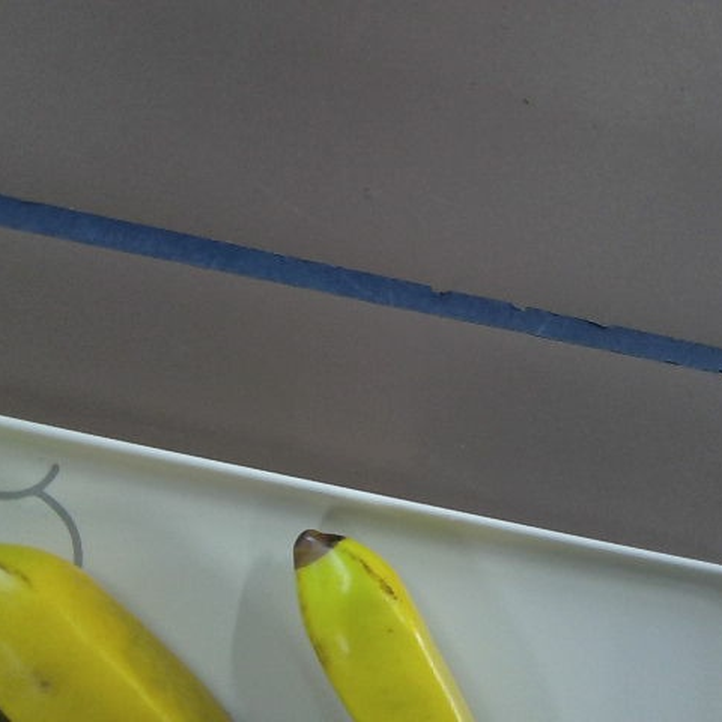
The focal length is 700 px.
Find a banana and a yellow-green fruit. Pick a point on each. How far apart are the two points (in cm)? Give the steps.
Banana: pixel (373, 646), depth ~ 19.7 cm
Yellow-green fruit: pixel (42, 638), depth ~ 17.6 cm
Offset across the image ~ 8.4 cm
Depth offset = 19.7 - 17.6 = 2.1 cm
Straight-line distance = sqrt(offset across the image**2 + depth offset**2) = sqrt(8.4**2 + 2.1**2) = 8.7 cm
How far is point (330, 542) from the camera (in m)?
0.210
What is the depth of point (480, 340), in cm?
24.8
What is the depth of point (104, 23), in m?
0.230
